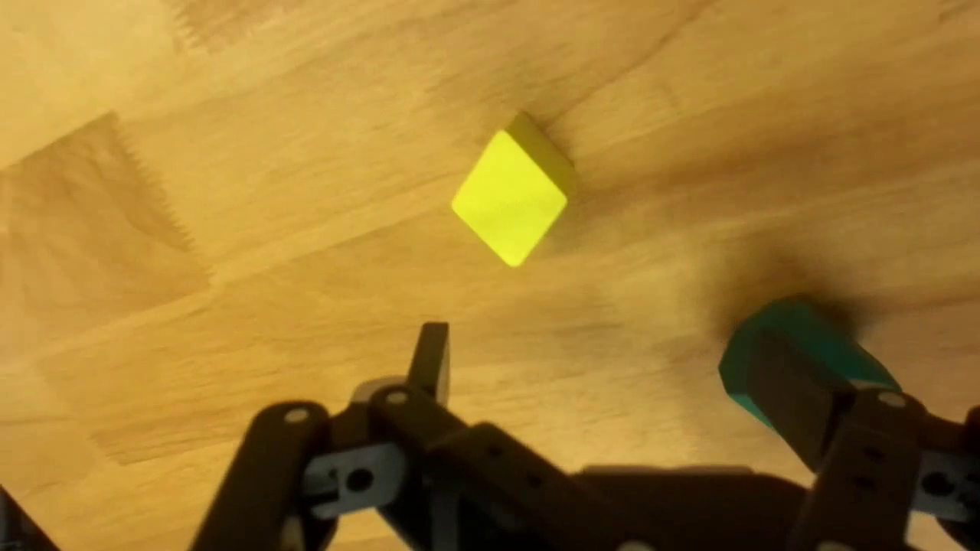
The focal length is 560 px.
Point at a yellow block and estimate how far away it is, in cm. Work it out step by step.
Pixel: (509, 200)
Endpoints: (479, 157), (555, 221)
Size in pixels = √((555 - 479)² + (221 - 157)²) = 99 px
Actual size ≈ 2.9 cm
Depth = focal length × actual size / size in pixels = 560 × 2.9 / 99 = 16.4 cm
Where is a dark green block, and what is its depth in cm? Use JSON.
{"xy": [815, 333], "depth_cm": 17.5}
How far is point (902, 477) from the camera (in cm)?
8.6
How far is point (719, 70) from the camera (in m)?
0.172
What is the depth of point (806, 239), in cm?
18.8
